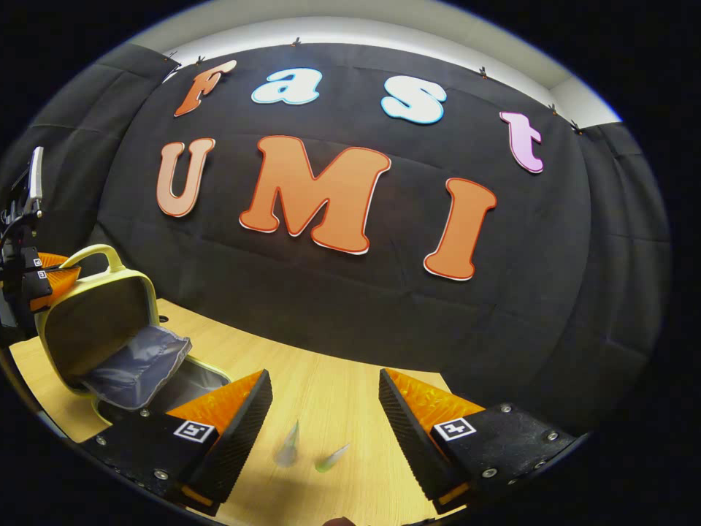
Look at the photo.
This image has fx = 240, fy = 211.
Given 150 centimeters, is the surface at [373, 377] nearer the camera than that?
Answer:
yep
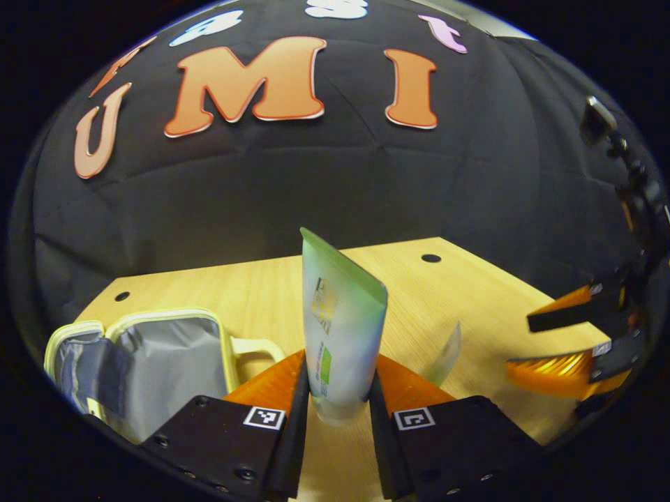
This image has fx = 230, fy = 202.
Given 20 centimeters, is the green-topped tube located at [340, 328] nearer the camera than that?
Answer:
yep
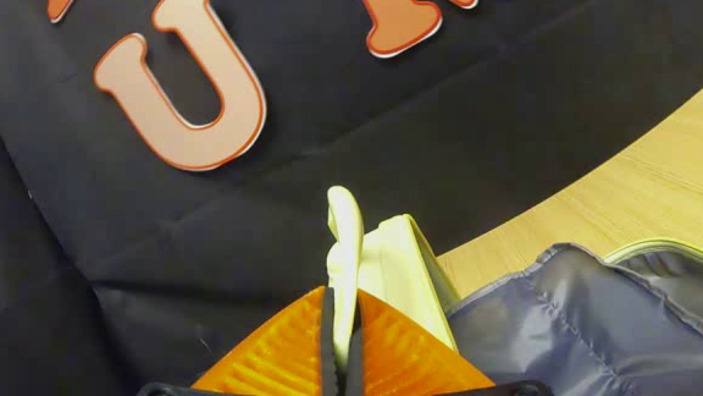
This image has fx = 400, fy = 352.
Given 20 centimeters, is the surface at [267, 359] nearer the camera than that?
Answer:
yep
